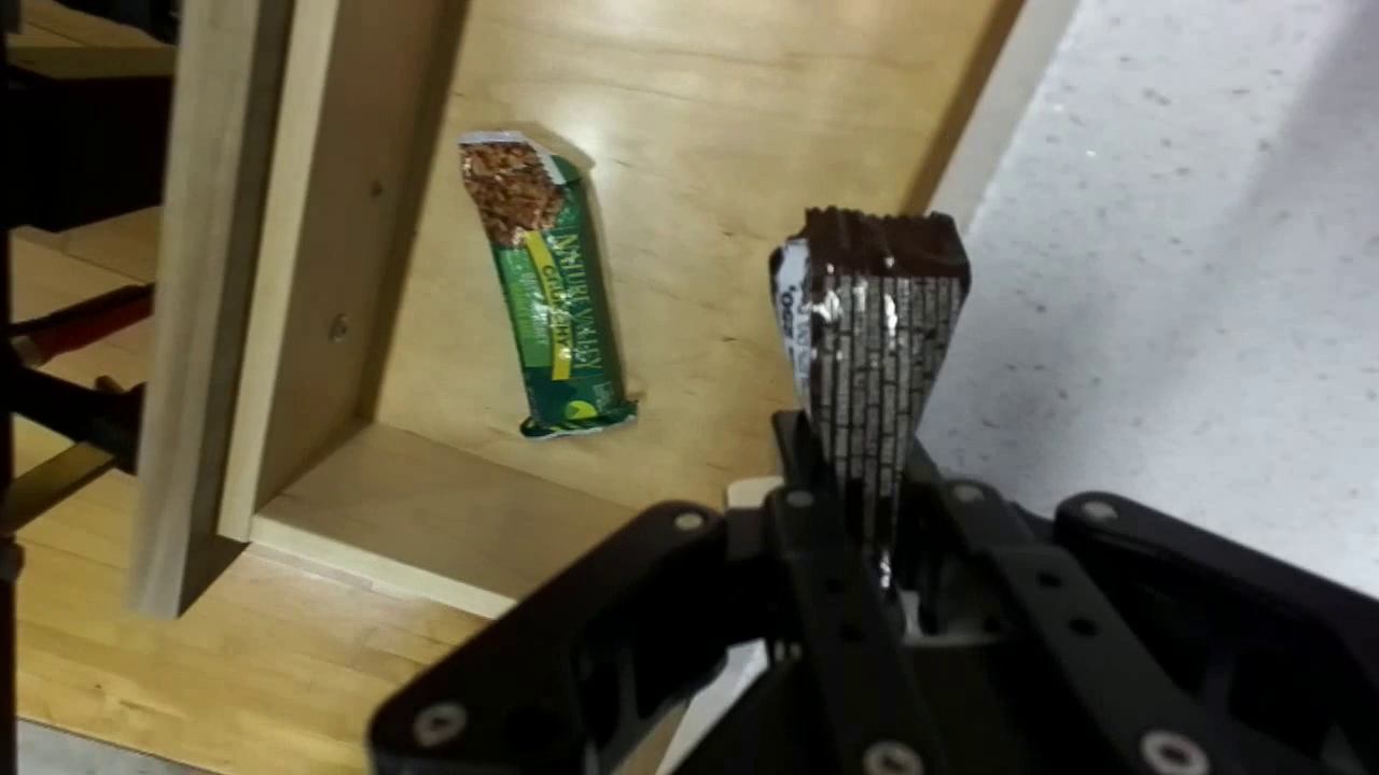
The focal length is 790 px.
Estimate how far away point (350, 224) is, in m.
0.29
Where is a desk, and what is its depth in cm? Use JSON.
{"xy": [1141, 279], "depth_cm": 18.8}
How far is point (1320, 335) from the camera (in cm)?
19.1
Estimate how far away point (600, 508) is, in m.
0.39
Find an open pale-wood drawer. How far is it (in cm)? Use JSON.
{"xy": [691, 323], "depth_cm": 35.8}
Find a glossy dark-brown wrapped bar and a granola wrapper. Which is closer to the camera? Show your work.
Glossy dark-brown wrapped bar: at (885, 334), depth: about 13.3 cm
Granola wrapper: at (560, 312), depth: about 33.4 cm
Depths: 13.3 < 33.4
Closer: glossy dark-brown wrapped bar
